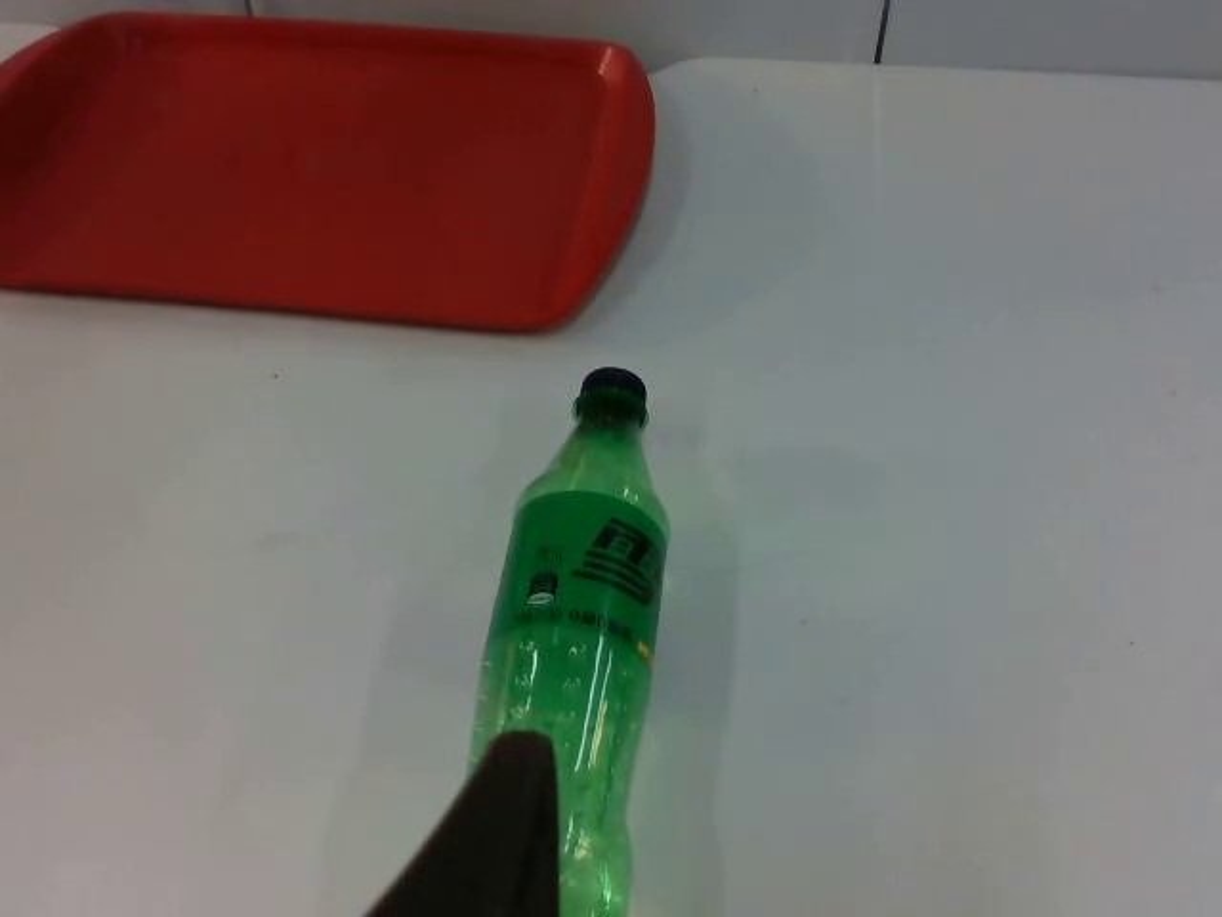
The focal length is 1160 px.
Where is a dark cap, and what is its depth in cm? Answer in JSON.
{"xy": [611, 396], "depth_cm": 48.3}
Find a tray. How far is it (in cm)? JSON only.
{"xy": [327, 172], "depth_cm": 65.2}
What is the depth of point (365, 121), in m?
0.685
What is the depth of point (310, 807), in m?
0.413
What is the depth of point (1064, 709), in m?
0.434
